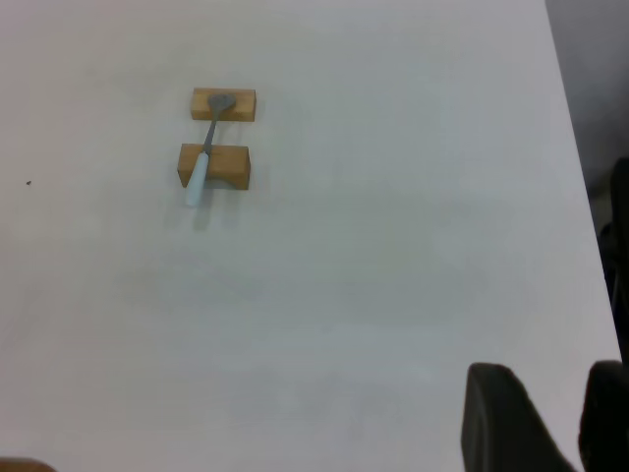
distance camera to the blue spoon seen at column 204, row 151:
0.533 m.
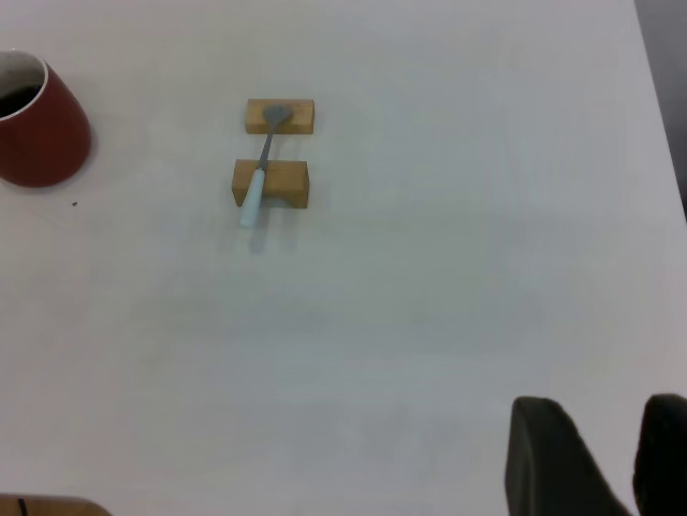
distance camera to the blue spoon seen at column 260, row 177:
0.527 m.
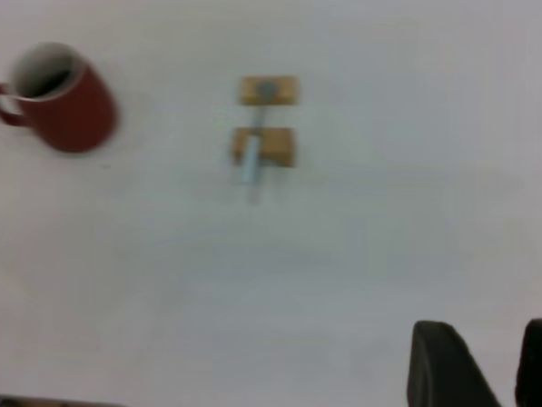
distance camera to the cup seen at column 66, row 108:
0.545 m.
